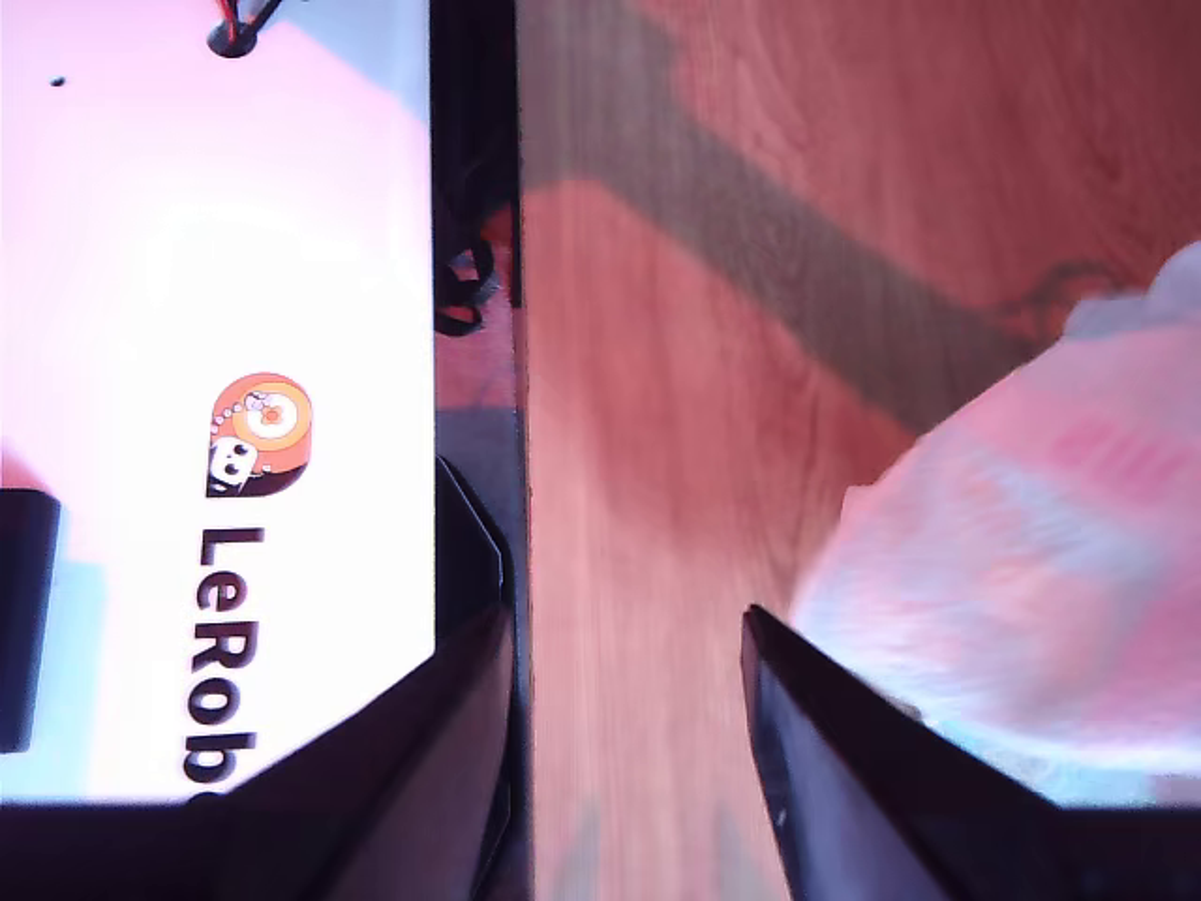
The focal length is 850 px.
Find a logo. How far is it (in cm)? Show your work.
Location: (259, 430)
Edge pixels: (258, 374), (258, 496)
Size in pixels = 496 - 374 = 122 px
Physical size ≈ 4.7 cm
Distance = focal length × physical size / size in pixels = 850 × 4.7 / 122 = 32.7 cm
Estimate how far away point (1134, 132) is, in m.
0.413
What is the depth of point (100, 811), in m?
0.056
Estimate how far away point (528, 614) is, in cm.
30.9
